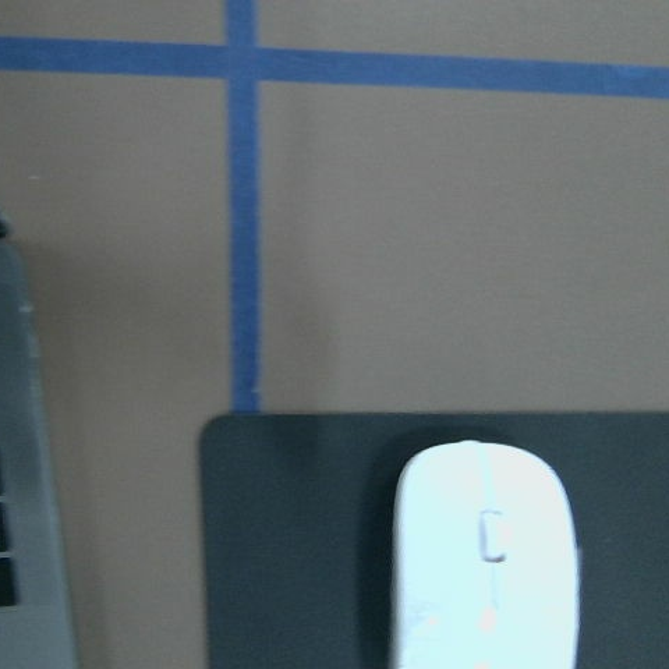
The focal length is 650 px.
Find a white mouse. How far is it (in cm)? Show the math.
Location: (484, 537)
Endpoints: (395, 554), (577, 554)
Size in the image = 577 - 395 = 182 px
Physical size ≈ 5.9 cm
Distance = focal length × physical size / size in the image = 650 × 5.9 / 182 = 21.1 cm
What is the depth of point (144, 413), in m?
0.213
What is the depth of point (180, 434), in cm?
21.4
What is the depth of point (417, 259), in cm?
20.9
